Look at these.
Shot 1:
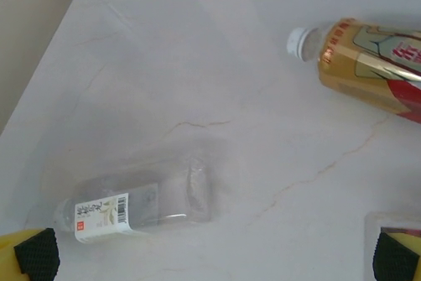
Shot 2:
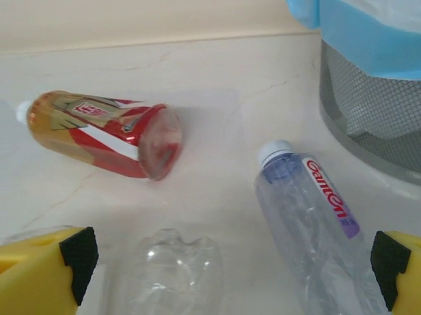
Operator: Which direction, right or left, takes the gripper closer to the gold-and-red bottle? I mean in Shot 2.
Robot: left
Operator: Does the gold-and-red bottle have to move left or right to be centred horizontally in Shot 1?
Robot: left
